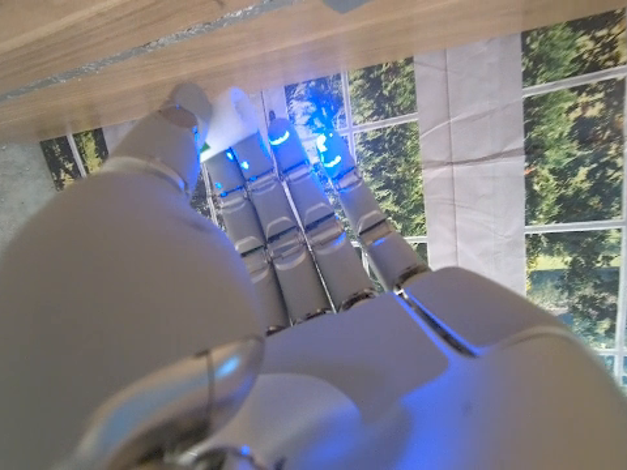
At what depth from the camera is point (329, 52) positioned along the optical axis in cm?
41.4

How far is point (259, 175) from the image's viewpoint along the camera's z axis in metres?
0.14

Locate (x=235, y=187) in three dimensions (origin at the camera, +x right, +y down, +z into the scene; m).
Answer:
(-0.037, -0.020, 0.137)

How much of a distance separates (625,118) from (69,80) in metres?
0.75

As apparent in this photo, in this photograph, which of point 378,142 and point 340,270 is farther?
point 378,142

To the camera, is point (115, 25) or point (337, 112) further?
point (337, 112)

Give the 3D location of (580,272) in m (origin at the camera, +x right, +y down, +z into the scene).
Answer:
(0.420, 0.054, 0.471)

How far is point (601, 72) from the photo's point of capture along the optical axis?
0.42m

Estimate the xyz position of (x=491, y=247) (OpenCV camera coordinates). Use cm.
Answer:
(30.0, 2.0, 50.2)

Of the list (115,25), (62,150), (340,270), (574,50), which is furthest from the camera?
(62,150)

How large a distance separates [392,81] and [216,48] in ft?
0.95

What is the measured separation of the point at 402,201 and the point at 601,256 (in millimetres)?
302

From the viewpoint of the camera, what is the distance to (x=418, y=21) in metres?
0.35

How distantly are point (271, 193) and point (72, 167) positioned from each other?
2.849ft

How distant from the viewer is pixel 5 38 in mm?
263

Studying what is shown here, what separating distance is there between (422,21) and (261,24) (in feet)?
0.63

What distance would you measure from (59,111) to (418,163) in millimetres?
626

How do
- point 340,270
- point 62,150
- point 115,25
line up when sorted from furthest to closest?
point 62,150 > point 115,25 > point 340,270

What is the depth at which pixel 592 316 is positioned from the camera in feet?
1.57

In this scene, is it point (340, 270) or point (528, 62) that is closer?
point (340, 270)

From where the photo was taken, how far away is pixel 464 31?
1.343 ft

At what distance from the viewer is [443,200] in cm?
51.0

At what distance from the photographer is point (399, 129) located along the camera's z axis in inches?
19.99
